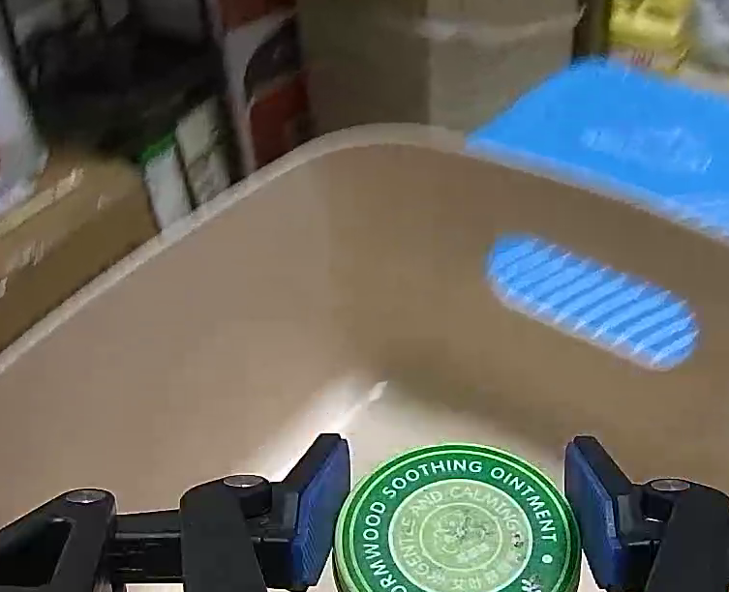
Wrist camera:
depth from camera for the round green tin @ [457, 544]
[inches] A rough figure will do.
Answer: 5 inches.
Please estimate how far the point at [153, 74] lies from the round green tin @ [457, 544]. [inches] A rough figure will do.
Answer: 38 inches.
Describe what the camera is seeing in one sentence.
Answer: A gripper is holding a round green tin of soothing ointment over a beige bin, with boxes and a blue plastic item blurred in the background.
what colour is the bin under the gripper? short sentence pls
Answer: The bin is beige.
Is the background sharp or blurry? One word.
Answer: Blurry
